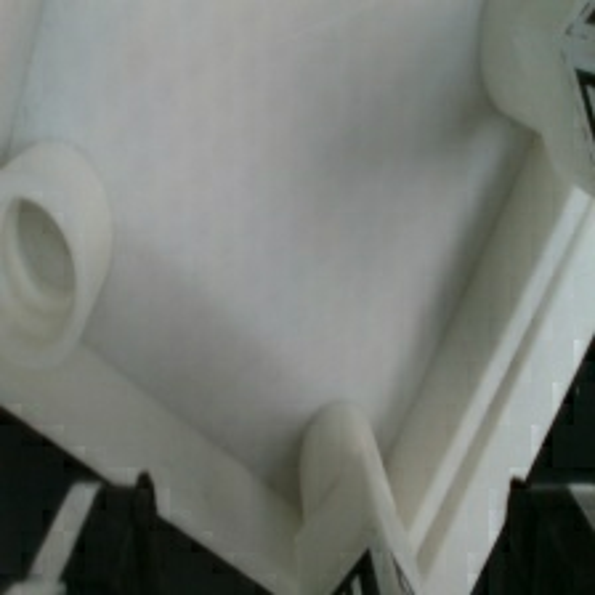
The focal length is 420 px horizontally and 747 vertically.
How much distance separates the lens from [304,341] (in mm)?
160

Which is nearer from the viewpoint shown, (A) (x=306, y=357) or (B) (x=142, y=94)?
(B) (x=142, y=94)

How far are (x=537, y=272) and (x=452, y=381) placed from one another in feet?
0.116

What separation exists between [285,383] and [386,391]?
0.041 m

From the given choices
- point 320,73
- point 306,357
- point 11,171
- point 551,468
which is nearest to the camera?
point 11,171

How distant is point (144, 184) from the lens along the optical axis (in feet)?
0.459

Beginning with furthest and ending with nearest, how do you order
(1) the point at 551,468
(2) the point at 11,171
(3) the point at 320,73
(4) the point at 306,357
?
(1) the point at 551,468
(4) the point at 306,357
(3) the point at 320,73
(2) the point at 11,171

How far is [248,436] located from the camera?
166 mm

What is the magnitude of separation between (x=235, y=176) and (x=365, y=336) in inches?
2.38

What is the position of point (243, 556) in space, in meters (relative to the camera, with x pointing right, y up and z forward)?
(-0.021, -0.052, 0.147)

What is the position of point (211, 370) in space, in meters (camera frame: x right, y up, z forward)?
(-0.034, -0.017, 0.158)

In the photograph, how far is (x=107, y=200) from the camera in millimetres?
139

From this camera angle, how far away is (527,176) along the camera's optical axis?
150 mm

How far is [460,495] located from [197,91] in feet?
0.398

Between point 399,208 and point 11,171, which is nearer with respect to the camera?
point 11,171

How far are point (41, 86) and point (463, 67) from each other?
0.137m

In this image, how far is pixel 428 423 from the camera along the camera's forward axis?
16.1 cm

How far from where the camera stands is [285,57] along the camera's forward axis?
137 mm

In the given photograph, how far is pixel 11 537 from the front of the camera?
0.167m

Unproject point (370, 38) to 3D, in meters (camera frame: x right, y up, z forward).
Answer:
(0.023, 0.047, 0.139)

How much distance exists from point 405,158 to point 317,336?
0.160ft

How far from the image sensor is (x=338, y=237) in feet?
0.502

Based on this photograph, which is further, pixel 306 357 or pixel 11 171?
pixel 306 357
